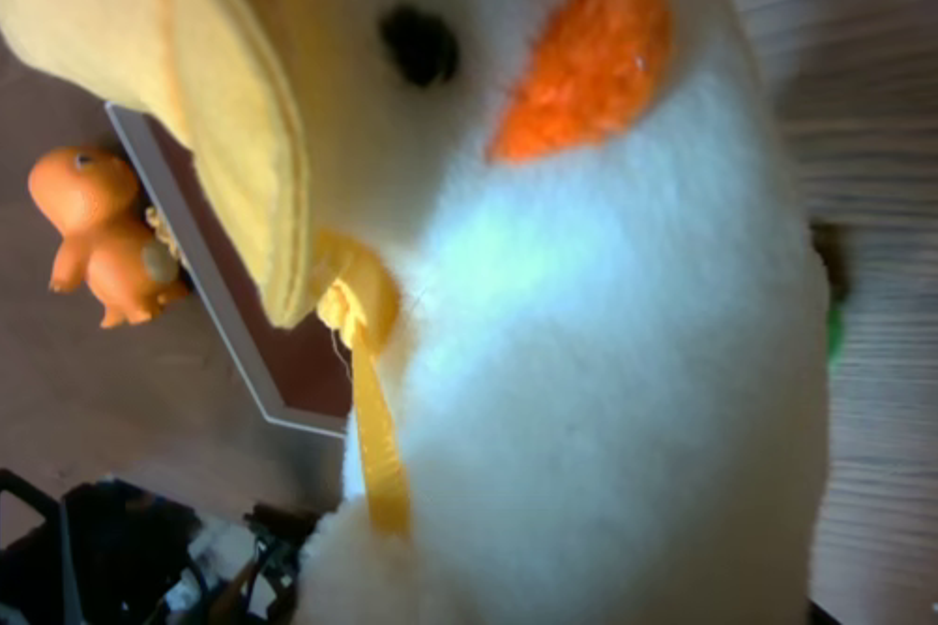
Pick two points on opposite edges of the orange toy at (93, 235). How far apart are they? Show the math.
Physical size ≈ 13.7 cm
Endpoints: (52, 151), (136, 322)
Apparent size = √((136 - 52)² + (322 - 151)²) = 191 px
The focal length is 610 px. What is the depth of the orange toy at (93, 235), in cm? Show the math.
Distance = focal length · physical size / apparent size = 610 · 13.7 / 191 = 43.8 cm
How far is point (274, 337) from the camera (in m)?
0.36
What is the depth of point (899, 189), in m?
0.23
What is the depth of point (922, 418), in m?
0.26
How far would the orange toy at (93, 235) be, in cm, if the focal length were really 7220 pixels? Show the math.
Distance = focal length · physical size / apparent size = 7220 · 13.7 / 191 = 517.9 cm
